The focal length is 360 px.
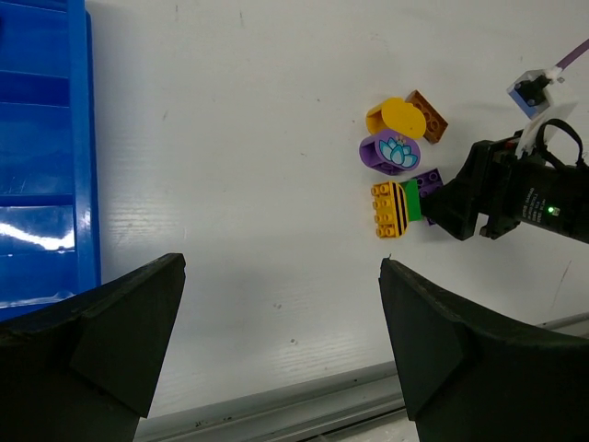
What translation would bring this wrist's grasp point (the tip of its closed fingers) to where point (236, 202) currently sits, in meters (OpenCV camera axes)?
(-0.050, -0.038, 0.205)

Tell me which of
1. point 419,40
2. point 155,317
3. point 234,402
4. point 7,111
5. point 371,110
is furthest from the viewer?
point 419,40

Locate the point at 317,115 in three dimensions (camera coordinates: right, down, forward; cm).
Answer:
(2.5, -11.9, 39.5)

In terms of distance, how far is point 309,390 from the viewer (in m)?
0.375

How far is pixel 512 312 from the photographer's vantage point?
19.82 inches

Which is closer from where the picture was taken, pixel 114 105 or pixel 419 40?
pixel 114 105

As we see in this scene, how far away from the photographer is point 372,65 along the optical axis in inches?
16.88

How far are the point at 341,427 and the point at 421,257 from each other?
214mm

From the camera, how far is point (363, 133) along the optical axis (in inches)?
16.45

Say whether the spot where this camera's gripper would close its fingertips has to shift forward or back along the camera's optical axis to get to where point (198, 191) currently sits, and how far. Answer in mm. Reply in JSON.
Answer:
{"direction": "forward", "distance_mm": 191}

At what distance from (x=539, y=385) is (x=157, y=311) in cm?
10.9

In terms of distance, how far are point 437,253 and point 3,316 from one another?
44.1cm

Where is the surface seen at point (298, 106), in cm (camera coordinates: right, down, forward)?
(0.4, -12.6, 38.7)

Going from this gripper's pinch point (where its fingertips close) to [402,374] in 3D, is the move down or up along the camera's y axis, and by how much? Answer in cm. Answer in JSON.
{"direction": "down", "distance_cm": 3.2}

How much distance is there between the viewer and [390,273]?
132 millimetres

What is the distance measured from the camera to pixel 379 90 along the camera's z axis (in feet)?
1.414

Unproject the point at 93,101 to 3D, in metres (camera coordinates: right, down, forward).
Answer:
(-0.167, -0.102, 0.297)

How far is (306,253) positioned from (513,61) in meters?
0.442

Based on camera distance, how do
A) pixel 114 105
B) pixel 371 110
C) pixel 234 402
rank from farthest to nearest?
pixel 371 110 → pixel 234 402 → pixel 114 105

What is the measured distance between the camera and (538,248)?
53.2cm

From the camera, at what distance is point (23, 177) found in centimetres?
28.0

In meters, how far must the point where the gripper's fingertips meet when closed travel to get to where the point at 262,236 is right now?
0.215

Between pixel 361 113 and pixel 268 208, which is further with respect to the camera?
pixel 361 113

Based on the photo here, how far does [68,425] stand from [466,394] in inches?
3.36

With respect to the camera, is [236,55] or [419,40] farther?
[419,40]

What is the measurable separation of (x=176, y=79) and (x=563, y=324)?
24.97 inches

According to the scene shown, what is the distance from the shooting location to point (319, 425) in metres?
0.377
